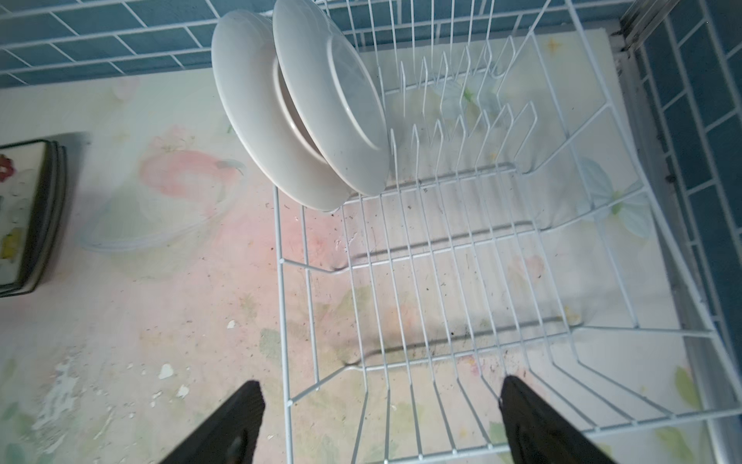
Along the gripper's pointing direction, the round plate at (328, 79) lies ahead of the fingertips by 7.8 in.
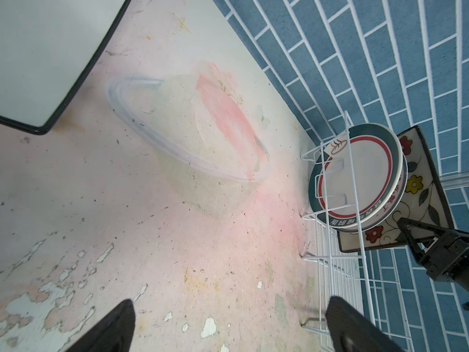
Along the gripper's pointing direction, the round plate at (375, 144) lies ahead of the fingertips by 11.2 in.
